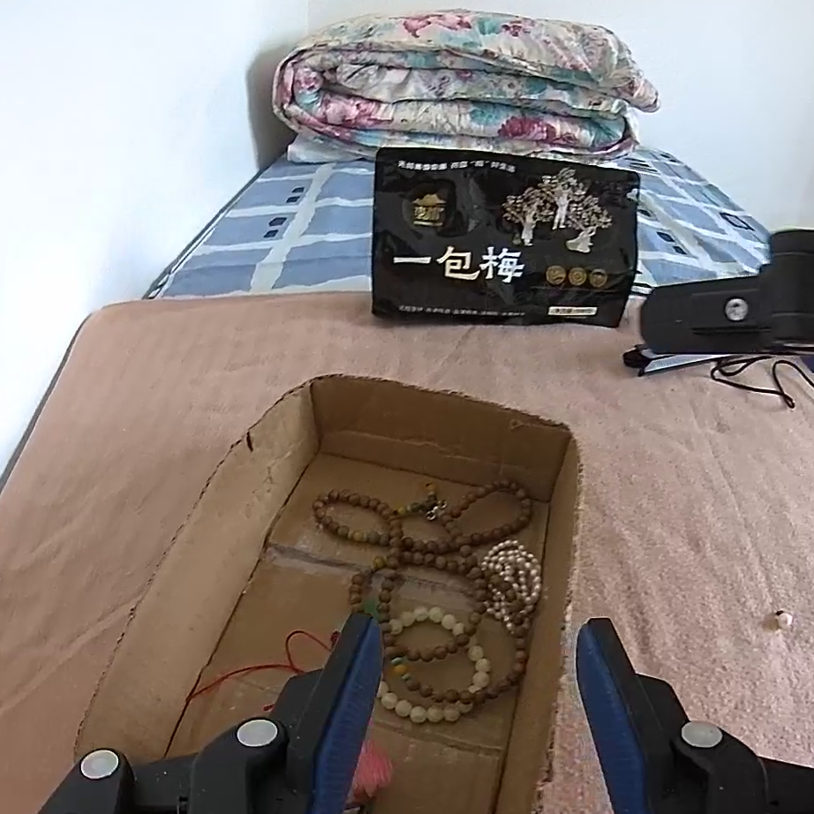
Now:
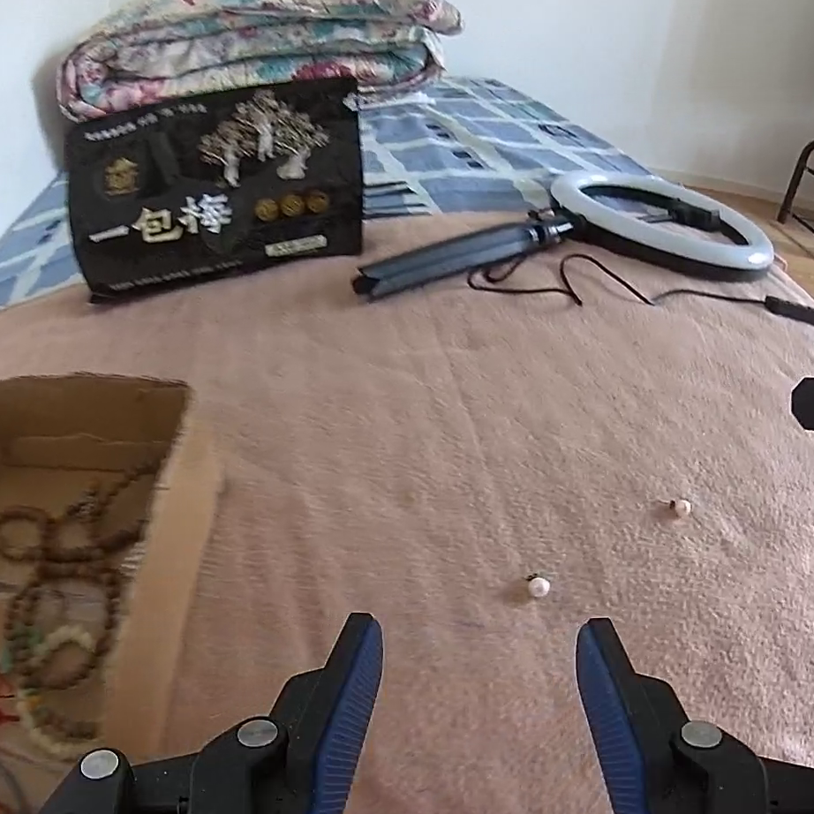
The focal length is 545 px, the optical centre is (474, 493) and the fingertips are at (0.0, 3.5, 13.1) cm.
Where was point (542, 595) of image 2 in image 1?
[786, 626]
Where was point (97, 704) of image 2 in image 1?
[466, 677]
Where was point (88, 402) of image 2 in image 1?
[449, 418]
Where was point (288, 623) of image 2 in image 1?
[623, 626]
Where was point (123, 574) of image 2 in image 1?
[488, 571]
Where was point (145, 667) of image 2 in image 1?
[556, 647]
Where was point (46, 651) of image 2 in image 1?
[399, 627]
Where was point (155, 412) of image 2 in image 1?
[524, 443]
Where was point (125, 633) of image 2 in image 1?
[541, 624]
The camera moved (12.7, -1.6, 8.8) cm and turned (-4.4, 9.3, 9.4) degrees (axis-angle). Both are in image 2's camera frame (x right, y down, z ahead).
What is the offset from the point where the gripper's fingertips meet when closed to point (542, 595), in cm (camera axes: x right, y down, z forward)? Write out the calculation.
In image 1: (786, 626)
Lens distortion: too large to triangulate
Depth by eye ≈ 24.6 cm
Right of the camera = (x - centre x) × depth / focal length = (542 - 474) × 24.6 / 545 = 3.1 cm
Down from the camera = (y - centre y) × depth / focal length = (595 - 493) × 24.6 / 545 = 4.6 cm
From the fingertips = (right, down, depth) - fingertips = (3.1, 4.6, 24.6) - (0.0, 3.5, 13.1) = (3.1, 1.1, 11.5) cm
Would closing now pinch that exact spot? no
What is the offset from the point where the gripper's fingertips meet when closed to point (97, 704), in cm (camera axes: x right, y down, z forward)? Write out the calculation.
In image 1: (466, 677)
Lens distortion: too large to triangulate
Depth by eye ≈ 18.2 cm
Right of the camera ≈ -16.4 cm
Down from the camera ≈ 9.2 cm
From the fingertips = (right, down, depth) - fingertips = (-16.4, 9.2, 18.2) - (0.0, 3.5, 13.1) = (-16.4, 5.7, 5.1) cm
Would closing now pinch that exact spot? no
